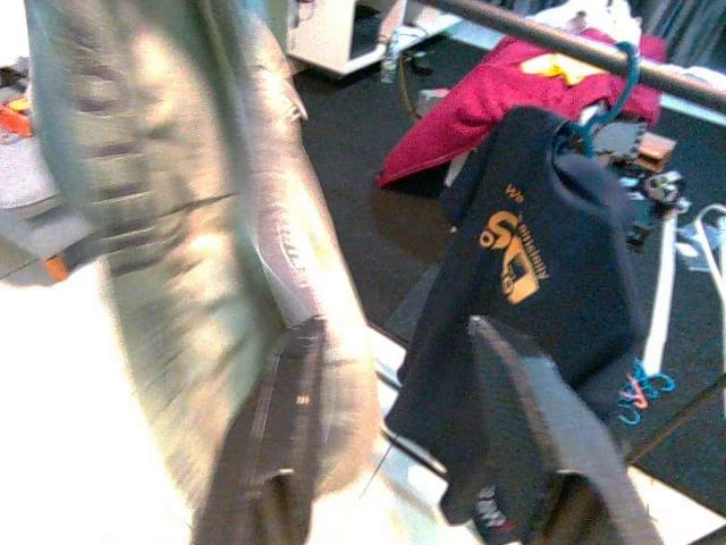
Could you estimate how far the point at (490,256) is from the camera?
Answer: Approximately 53.3 cm.
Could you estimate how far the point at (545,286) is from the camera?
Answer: Approximately 43.2 cm.
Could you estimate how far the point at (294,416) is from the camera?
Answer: Approximately 7.7 cm.
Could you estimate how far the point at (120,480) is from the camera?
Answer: Approximately 91.4 cm.
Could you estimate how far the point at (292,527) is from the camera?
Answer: Approximately 7.4 cm.
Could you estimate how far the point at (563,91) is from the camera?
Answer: Approximately 138.8 cm.
